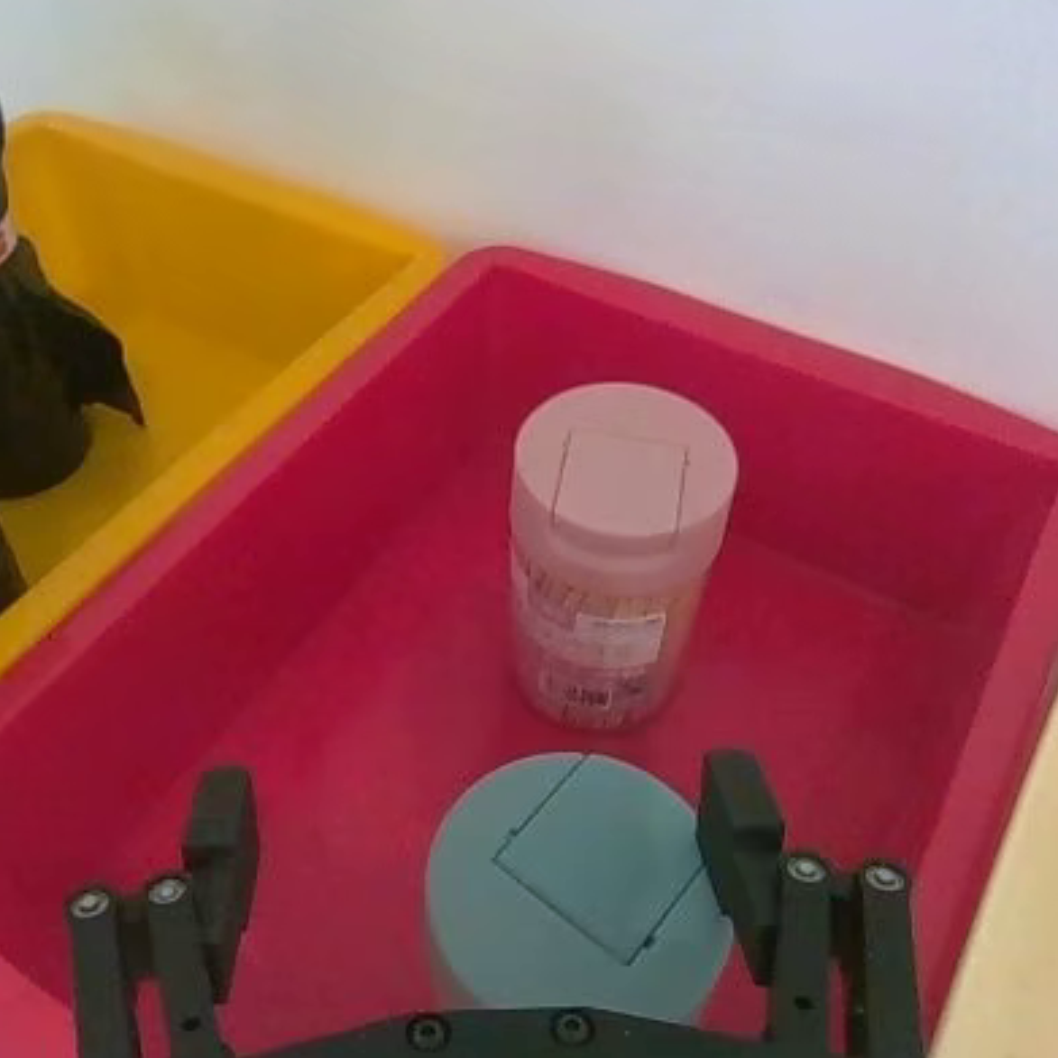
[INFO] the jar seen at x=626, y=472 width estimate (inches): 1.8
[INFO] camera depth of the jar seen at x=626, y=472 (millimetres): 234
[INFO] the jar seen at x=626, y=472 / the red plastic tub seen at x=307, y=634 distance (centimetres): 10.9
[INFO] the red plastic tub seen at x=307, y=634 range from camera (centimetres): 29.9
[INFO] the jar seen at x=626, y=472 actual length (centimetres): 8.8
